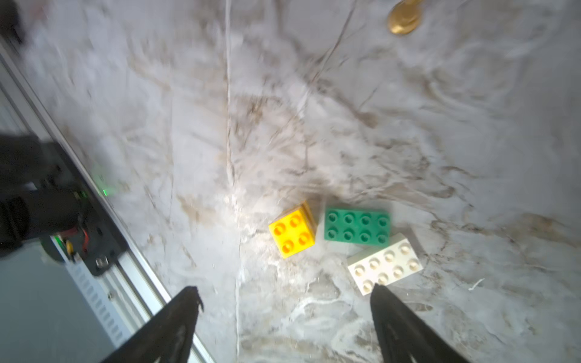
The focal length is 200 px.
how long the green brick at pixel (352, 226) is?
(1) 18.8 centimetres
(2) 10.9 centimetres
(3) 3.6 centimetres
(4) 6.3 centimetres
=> 4
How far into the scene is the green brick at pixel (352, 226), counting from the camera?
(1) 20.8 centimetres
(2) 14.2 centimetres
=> 1
